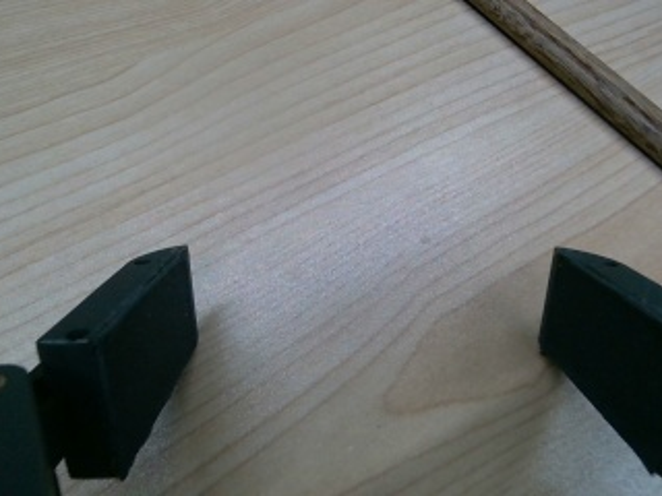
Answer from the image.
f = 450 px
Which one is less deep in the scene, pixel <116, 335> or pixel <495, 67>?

Pixel <116, 335>, I think.

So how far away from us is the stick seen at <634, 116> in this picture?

0.135 m, roughly.

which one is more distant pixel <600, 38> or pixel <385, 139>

The more distant is pixel <600, 38>.

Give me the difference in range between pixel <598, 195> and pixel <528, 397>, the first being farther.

The gap is 0.026 m.

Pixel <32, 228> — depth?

0.116 m.

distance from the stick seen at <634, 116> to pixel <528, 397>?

About 0.094 m, straight-line.

